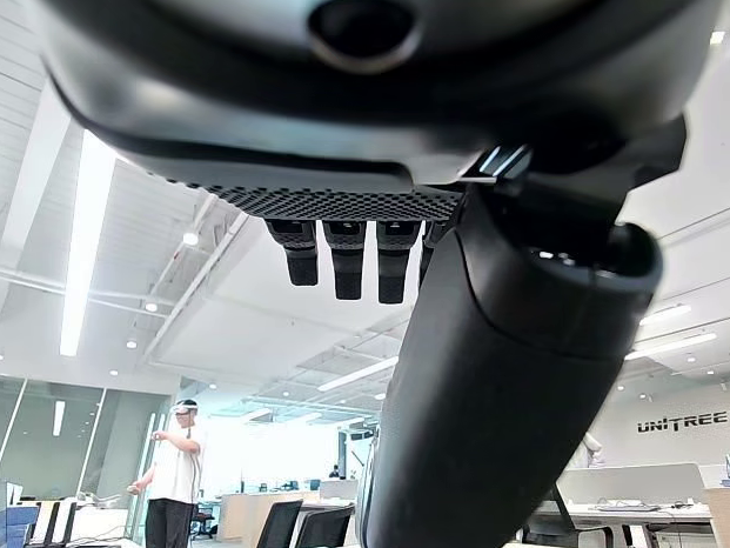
Based on this photo, what's the distance between the spot at 647,28 and the spot at 497,439? Measure in mm. A rough figure will do. -> 66 mm
what depth is the spot at 497,439 at
Measure in mm. A rough figure will do. -> 67 mm
With the spot at 447,469 as zero, what's the depth of the spot at 144,188? Measure in mm. A rough figure will do. -> 2380 mm
Pick the nearer of the spot at 647,28 and the spot at 481,406. -> The spot at 647,28
What's the spatial distance between the spot at 404,117 and the spot at 481,406? Measure in mm. A rough figure will do. -> 52 mm
Please tell me the depth of the spot at 404,117 as seen from the camera. Measure in mm. A rough figure will do. -> 55 mm
